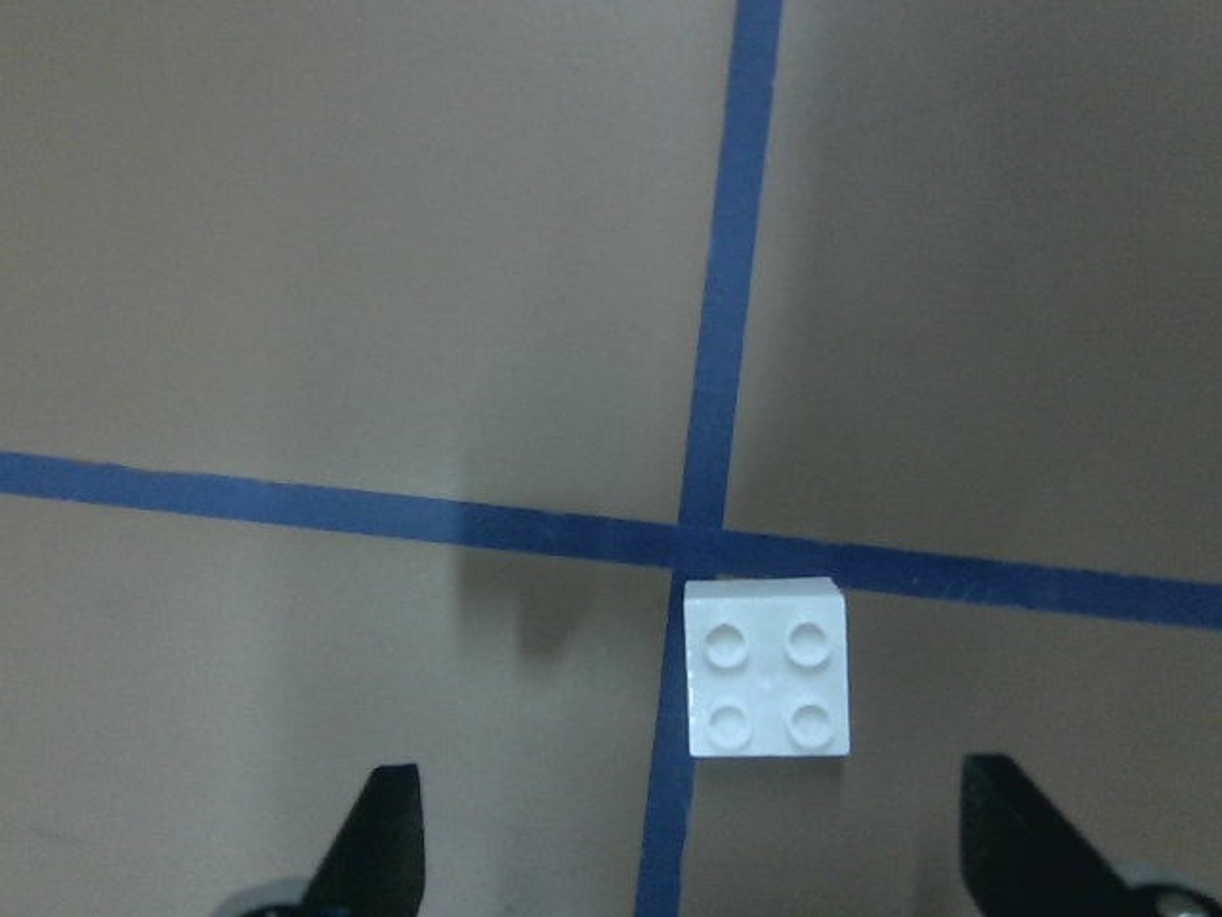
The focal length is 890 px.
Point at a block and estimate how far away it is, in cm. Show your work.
Pixel: (766, 639)
Edges: (687, 670), (846, 666)
Size in pixels = sqrt((846 - 687)**2 + (670 - 666)**2) = 159 px
Physical size ~ 2.6 cm
Distance = focal length * physical size / size in pixels = 890 * 2.6 / 159 = 14.6 cm
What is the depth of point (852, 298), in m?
0.180
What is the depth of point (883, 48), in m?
0.179
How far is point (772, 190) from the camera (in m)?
0.181
